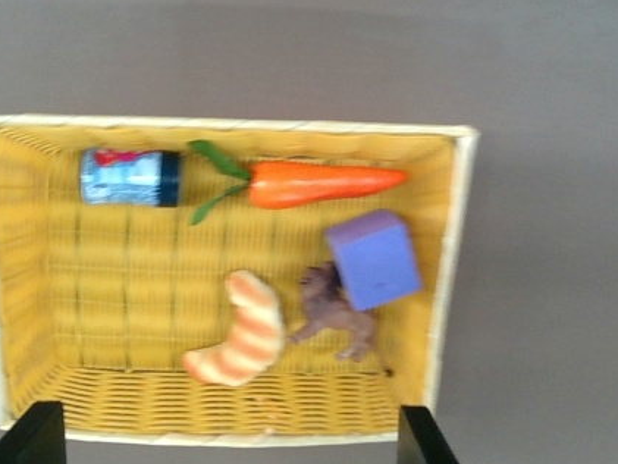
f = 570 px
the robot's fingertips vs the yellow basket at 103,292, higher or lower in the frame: Lower
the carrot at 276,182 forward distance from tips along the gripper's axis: 32.3 centimetres
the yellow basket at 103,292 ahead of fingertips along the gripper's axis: 36.7 centimetres
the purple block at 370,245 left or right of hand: Right
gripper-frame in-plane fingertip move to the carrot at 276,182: Right 1.5 centimetres, up 4.6 centimetres
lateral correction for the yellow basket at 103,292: Left
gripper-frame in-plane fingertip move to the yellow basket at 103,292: Left 14.7 centimetres, down 6.0 centimetres
